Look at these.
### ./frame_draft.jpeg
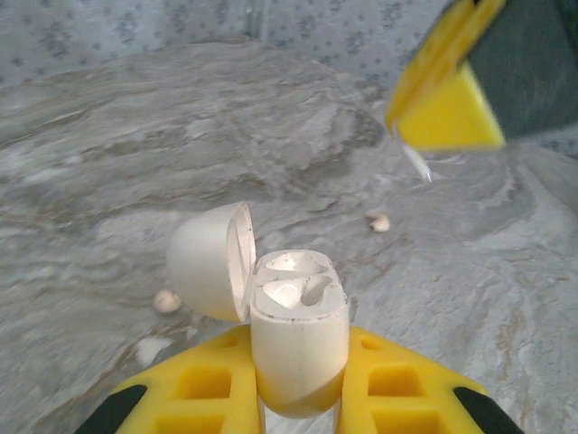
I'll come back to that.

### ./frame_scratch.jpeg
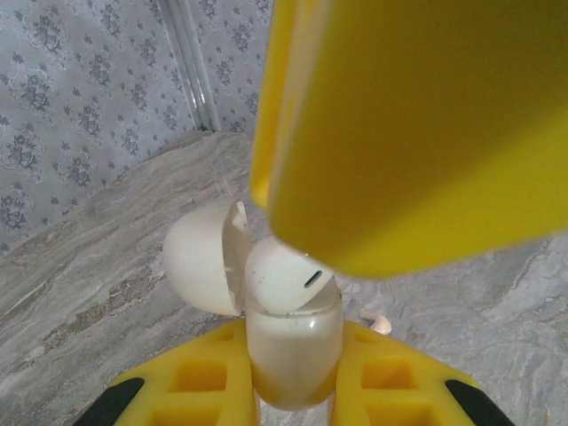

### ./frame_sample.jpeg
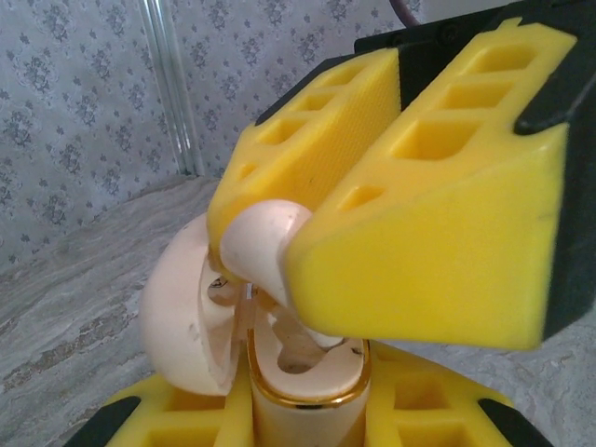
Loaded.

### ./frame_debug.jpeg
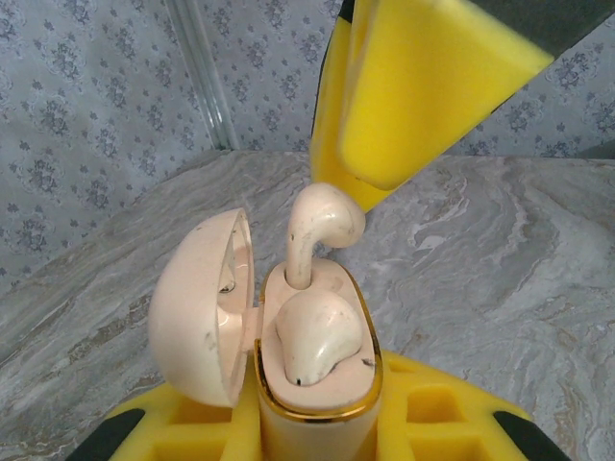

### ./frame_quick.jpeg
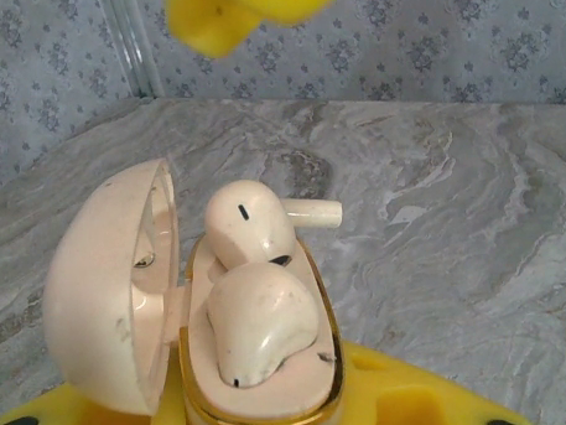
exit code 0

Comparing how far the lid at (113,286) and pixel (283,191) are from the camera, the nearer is the lid at (113,286).
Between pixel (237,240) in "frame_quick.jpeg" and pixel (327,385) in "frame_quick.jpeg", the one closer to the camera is pixel (327,385) in "frame_quick.jpeg".
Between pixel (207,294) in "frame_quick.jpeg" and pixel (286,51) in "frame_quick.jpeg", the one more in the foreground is pixel (207,294) in "frame_quick.jpeg".
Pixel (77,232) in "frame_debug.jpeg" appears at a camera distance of 0.590 m.
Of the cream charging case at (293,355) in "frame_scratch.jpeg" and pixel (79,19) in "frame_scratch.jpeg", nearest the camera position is the cream charging case at (293,355) in "frame_scratch.jpeg".
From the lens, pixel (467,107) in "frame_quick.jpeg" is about 0.583 m away.
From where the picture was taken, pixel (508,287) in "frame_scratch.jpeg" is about 0.312 m away.
